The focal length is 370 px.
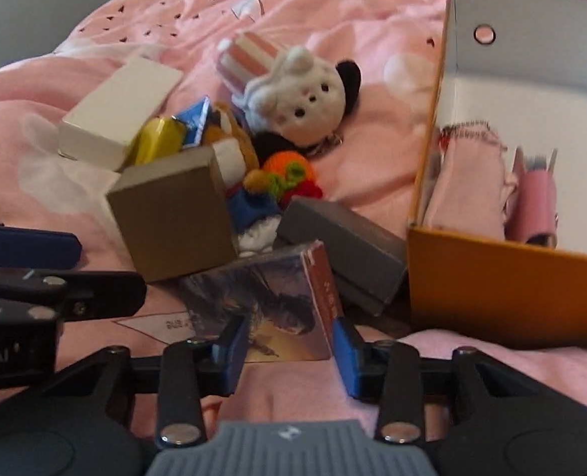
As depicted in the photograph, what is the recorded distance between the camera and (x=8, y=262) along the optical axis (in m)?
0.14

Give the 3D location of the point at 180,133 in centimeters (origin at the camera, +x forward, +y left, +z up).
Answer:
(24.3, 7.7, 7.2)

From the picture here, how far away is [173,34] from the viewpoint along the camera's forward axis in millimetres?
459

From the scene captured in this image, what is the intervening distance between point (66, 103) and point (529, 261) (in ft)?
1.13

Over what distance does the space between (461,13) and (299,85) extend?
193 mm

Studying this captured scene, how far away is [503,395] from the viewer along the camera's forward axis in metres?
0.07

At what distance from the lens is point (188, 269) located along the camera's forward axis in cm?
20.5

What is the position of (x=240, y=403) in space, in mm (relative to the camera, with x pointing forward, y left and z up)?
(151, 23, -72)

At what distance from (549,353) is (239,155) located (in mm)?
210

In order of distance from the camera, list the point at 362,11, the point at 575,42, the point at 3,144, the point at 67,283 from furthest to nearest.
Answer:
the point at 362,11 → the point at 575,42 → the point at 3,144 → the point at 67,283

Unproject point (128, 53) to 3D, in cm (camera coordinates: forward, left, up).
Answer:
(34.7, 17.9, 20.1)

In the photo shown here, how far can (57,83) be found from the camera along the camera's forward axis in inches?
10.35

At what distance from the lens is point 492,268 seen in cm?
13.2

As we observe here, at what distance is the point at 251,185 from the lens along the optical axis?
228 mm

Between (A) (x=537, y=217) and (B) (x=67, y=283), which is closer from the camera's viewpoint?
(B) (x=67, y=283)

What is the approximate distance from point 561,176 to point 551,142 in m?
0.04

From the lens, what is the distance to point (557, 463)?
40mm

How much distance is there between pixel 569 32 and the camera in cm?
24.8

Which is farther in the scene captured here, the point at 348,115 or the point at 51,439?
the point at 348,115

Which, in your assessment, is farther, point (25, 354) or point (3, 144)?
point (3, 144)

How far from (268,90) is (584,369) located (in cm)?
26.0

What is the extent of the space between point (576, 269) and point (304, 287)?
120 mm

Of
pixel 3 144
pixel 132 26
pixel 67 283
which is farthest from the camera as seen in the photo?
pixel 132 26
